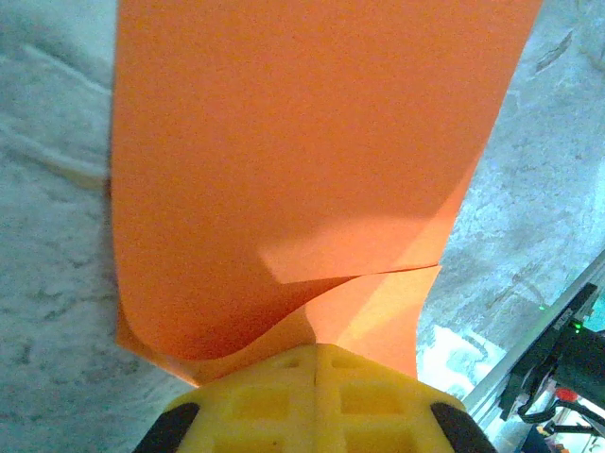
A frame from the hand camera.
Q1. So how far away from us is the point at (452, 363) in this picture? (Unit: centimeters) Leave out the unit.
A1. 18.1

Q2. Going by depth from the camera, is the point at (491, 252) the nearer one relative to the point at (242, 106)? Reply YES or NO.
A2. NO.

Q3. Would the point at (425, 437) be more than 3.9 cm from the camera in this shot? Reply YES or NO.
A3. YES.

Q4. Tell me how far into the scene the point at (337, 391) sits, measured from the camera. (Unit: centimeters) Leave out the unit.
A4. 6.8

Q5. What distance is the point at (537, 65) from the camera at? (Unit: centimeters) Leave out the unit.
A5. 11.6

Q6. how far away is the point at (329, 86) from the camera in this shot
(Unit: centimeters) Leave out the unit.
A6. 6.4

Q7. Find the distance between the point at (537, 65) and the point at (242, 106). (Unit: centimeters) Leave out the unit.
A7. 10.8

